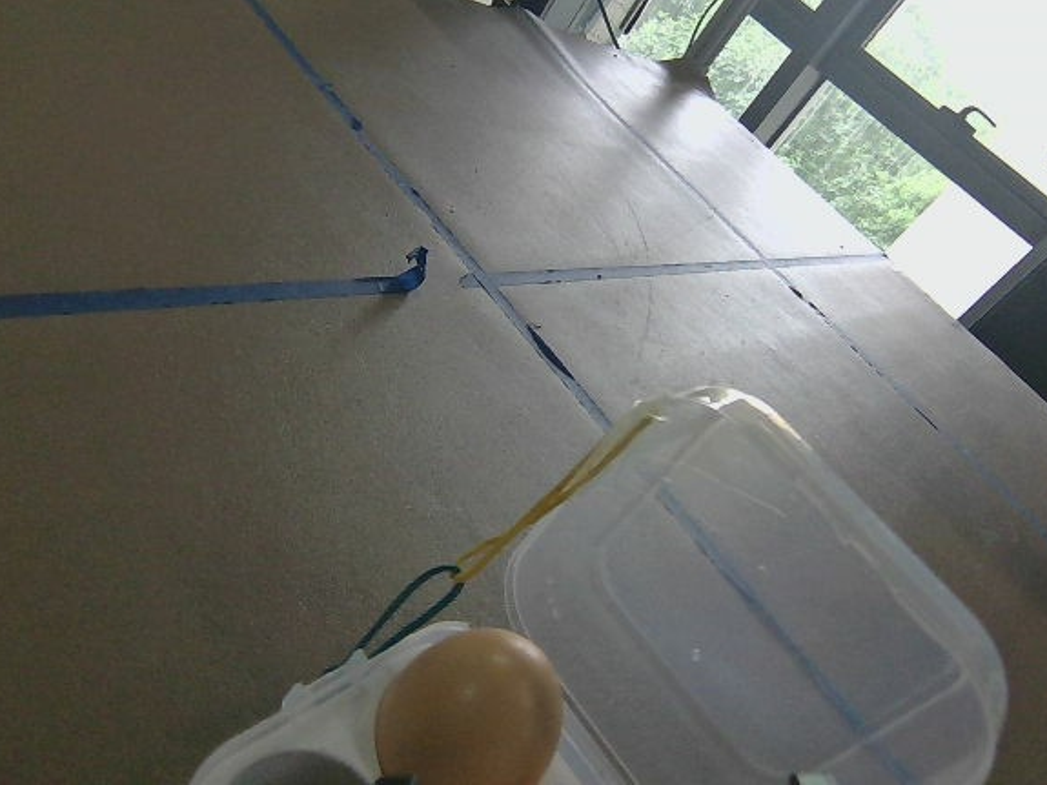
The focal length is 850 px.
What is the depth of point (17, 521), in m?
0.22
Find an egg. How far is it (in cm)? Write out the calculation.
Position in the image: (468, 716)
Opposite edges: (379, 706), (561, 706)
Span in the image = 561 − 379 = 182 px
Actual span ≈ 4.4 cm
Depth = focal length × actual span ÷ span in the image = 850 × 4.4 ÷ 182 = 20.5 cm
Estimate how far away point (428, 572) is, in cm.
29.1
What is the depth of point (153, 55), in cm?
44.0
